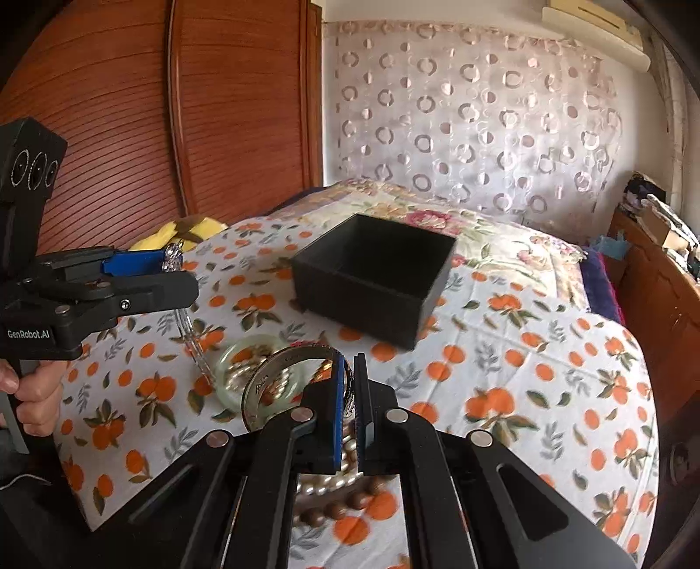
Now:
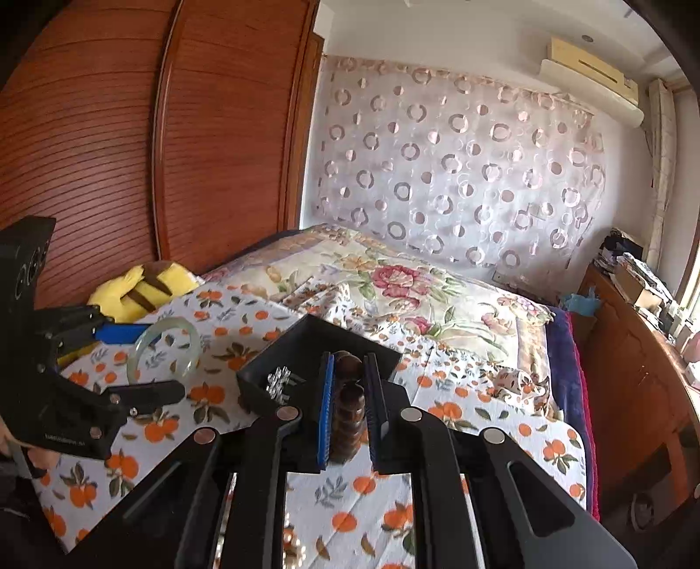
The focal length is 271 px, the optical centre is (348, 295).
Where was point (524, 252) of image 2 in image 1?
[550, 197]
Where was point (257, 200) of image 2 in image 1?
[281, 160]
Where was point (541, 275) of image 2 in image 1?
[569, 219]
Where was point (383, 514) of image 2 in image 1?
[465, 402]
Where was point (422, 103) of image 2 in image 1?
[431, 56]
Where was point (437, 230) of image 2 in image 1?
[462, 179]
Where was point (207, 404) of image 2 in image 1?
[256, 311]
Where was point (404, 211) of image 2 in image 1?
[427, 163]
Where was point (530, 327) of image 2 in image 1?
[565, 264]
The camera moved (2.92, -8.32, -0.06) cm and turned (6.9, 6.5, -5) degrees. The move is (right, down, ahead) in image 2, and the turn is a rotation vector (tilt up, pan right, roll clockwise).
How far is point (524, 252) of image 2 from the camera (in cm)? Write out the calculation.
Match in image 1: (550, 197)
Lens distortion: too large to triangulate
Depth by eye ≈ 167.4 cm
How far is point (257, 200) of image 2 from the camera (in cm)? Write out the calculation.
Match in image 1: (281, 160)
Lens distortion: too large to triangulate
Depth by eye ≈ 115.9 cm
